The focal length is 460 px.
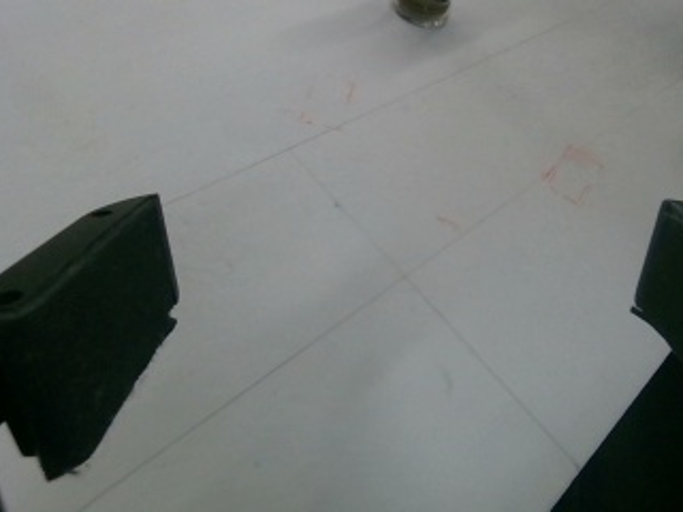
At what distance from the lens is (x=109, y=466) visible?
161 mm

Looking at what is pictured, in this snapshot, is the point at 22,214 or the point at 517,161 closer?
the point at 22,214

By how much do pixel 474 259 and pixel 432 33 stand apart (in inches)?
7.18

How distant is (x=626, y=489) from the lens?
0.175 metres

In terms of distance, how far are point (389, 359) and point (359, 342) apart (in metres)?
0.014

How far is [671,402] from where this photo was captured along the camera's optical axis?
19.7 centimetres

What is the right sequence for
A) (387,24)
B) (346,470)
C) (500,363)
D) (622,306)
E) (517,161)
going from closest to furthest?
(346,470) < (500,363) < (622,306) < (517,161) < (387,24)

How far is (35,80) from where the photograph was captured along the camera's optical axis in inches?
9.69

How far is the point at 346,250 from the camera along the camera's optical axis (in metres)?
0.219

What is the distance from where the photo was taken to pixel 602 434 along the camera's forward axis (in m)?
0.188

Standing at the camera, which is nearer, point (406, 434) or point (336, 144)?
point (406, 434)

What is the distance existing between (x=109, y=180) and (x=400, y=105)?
0.530 feet

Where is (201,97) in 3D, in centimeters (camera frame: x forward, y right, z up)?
(25.6, -7.5, 8.6)

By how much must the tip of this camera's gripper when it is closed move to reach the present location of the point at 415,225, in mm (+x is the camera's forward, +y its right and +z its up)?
(126, 24, 11)

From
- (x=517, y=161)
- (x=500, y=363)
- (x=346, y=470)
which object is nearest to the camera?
(x=346, y=470)

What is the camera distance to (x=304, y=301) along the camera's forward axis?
0.202m

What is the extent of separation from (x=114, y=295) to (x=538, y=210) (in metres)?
0.230

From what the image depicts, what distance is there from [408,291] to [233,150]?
0.374ft

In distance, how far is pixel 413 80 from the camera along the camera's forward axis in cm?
28.9

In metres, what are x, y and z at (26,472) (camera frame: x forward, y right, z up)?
(0.156, -0.101, -0.070)

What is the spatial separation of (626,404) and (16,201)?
282 mm

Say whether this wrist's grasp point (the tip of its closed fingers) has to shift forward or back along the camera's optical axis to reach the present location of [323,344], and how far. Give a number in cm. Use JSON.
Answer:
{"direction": "forward", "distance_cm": 8.6}

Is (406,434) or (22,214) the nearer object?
(406,434)

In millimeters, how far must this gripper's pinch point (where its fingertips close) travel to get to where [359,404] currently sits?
98

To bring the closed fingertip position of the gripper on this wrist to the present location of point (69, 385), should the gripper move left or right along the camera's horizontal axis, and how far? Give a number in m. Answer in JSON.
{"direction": "left", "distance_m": 0.050}

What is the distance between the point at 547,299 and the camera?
22.0cm

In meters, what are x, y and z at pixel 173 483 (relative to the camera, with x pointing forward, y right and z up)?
(0.161, -0.056, -0.077)
